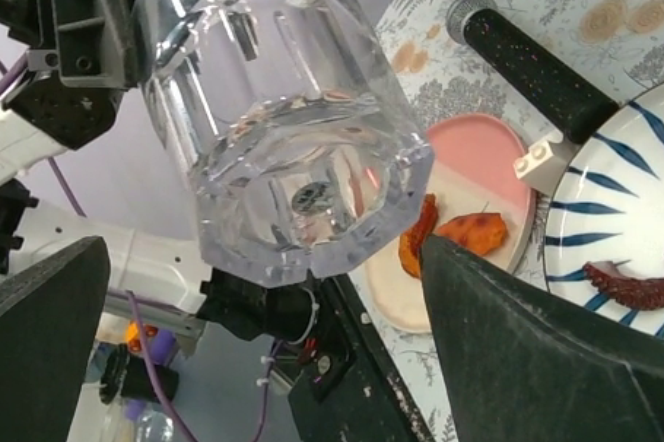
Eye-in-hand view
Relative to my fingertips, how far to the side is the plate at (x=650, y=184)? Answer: My estimate is 0.24 m to the right.
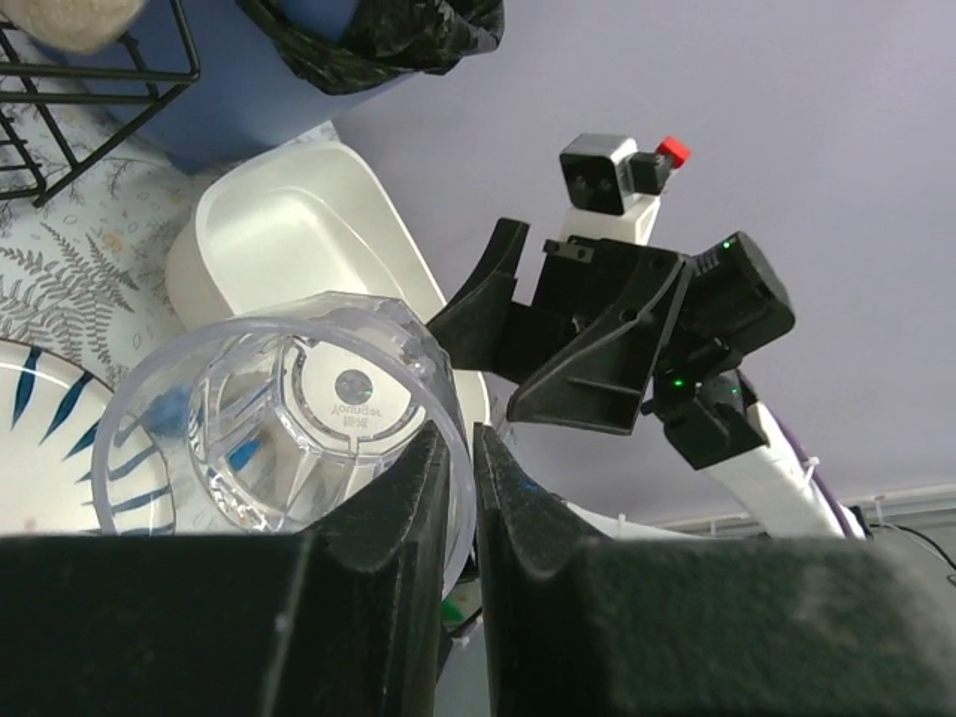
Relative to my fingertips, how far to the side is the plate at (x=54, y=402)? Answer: My estimate is 0.25 m to the left.
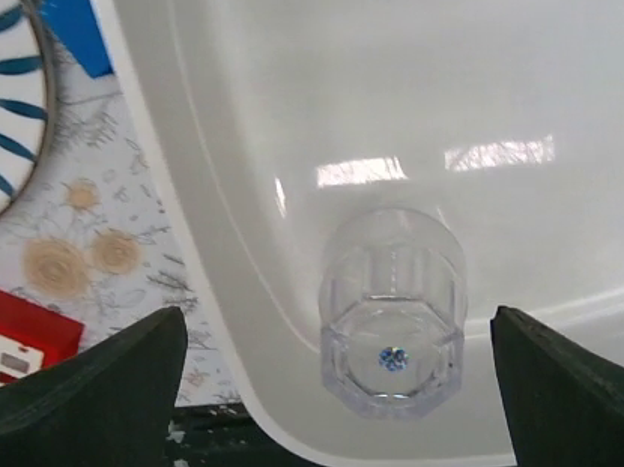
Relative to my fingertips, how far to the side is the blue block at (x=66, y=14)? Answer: My estimate is 0.13 m to the left.
